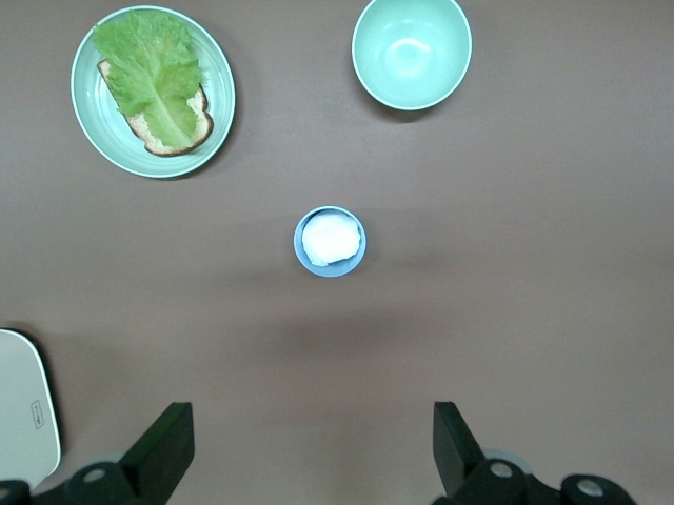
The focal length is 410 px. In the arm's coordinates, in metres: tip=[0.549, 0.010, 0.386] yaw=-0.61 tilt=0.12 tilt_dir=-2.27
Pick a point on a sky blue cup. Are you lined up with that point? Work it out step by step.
Sky blue cup: pixel (338, 268)
Where the gripper would land: (334, 250)
Offset right in the image ≈ 0.005 m
Offset up in the image ≈ -0.023 m
Image right, in the arm's axes = (cos(yaw), sin(yaw)) = (cos(-0.61), sin(-0.61)) = (0.820, -0.573)
Image up, in the arm's axes = (-sin(yaw), cos(yaw)) = (0.573, 0.820)
Move = offset right × image right + offset up × image up = 0.005 × (0.820, -0.573) + (-0.023) × (0.573, 0.820) = (-0.009, -0.022) m
Goal = tip + move = (0.549, 0.010) + (-0.009, -0.022) = (0.540, -0.012) m
Distance to move = √((-0.009)² + (-0.022)²) = 0.024 m
Lined up (within 0.02 m)? 0.024 ≥ 0.02, so no
